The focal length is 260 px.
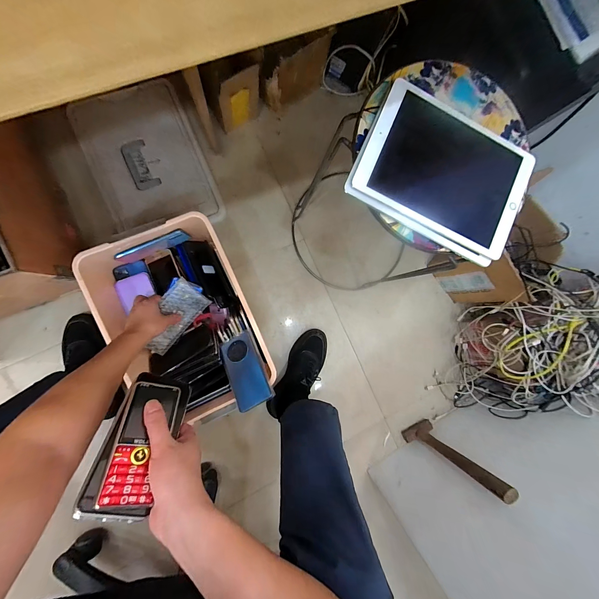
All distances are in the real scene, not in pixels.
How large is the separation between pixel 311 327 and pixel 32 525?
0.625 m

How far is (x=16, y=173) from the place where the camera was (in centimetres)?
52.7

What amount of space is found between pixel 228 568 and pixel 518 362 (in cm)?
75.9

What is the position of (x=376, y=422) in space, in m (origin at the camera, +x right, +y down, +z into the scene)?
(0.234, 0.376, 0.805)

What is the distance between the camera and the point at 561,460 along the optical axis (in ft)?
2.106

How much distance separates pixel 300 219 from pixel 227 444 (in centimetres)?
70.0

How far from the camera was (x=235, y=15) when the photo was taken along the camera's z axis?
12.1cm

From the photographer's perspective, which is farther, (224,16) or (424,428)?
(424,428)

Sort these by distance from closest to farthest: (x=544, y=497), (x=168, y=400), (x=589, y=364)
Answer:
(x=168, y=400) < (x=589, y=364) < (x=544, y=497)

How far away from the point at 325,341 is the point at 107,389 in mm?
527

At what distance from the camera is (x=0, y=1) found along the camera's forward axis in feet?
0.288

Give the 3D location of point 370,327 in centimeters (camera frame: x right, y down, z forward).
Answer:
(22.0, 8.6, 82.5)

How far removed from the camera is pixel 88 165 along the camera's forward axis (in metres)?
0.675

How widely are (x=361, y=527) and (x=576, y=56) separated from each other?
0.760 metres

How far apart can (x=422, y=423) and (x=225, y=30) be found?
914 mm

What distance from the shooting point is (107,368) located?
0.369m

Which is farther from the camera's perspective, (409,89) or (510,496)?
(510,496)

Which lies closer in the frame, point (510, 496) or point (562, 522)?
point (510, 496)

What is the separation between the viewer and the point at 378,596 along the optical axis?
0.301m

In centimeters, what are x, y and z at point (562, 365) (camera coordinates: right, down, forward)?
(61.4, 15.5, 61.8)

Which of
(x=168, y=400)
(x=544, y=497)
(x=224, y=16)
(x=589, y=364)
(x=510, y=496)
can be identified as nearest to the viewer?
(x=224, y=16)

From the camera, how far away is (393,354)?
842 mm

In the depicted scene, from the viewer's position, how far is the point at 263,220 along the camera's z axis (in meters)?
0.757
